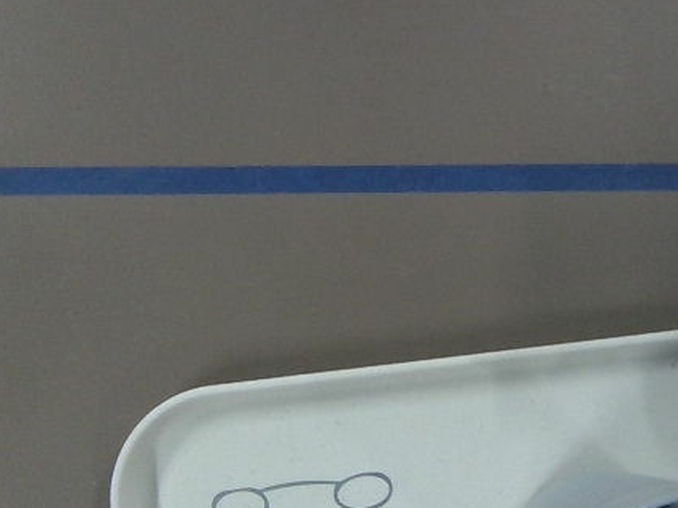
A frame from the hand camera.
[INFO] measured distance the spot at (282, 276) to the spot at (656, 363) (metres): 0.133
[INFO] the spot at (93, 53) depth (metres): 0.275
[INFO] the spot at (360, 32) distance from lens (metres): 0.273
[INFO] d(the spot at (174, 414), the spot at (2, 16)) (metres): 0.158
